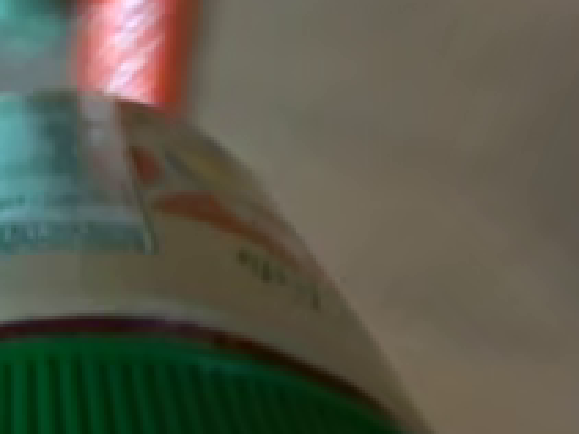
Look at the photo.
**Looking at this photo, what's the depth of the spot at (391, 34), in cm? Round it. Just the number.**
24

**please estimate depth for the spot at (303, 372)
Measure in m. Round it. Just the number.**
0.07

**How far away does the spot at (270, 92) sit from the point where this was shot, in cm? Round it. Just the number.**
26

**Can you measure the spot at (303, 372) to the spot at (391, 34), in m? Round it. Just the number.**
0.18

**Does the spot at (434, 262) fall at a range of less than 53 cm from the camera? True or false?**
True

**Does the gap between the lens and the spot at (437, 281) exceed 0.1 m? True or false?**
True

